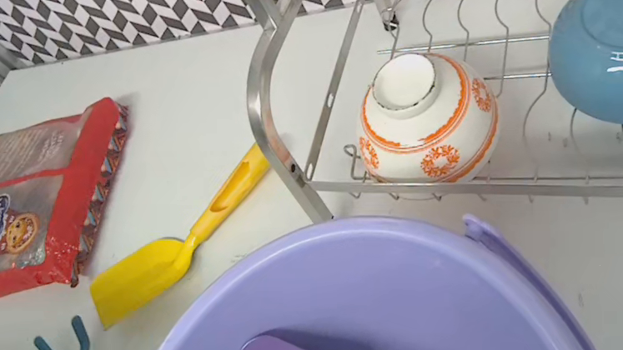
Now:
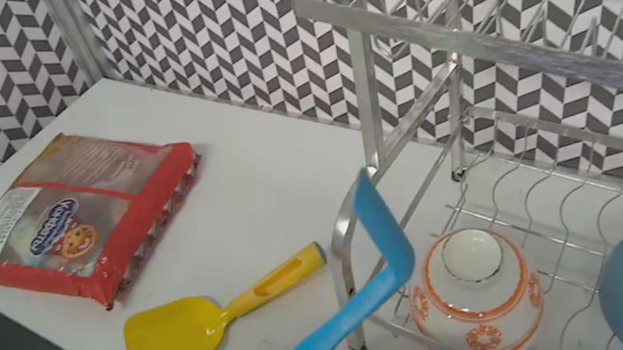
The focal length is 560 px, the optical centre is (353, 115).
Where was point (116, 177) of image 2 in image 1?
[43, 158]
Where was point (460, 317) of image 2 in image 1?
[410, 150]
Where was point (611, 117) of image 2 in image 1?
out of view
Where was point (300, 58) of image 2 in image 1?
out of view
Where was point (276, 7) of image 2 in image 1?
out of view
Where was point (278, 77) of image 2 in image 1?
out of view
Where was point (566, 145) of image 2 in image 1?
out of view
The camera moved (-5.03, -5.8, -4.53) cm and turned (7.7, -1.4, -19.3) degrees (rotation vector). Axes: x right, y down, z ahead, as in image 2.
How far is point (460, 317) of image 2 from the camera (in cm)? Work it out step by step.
In image 1: (410, 150)
Lens distortion: small, but non-square pixels can throw off triangulation
Depth: about 41.5 cm
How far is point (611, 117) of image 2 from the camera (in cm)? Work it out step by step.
In image 1: out of view, so can't triangulate
Depth: about 58.2 cm
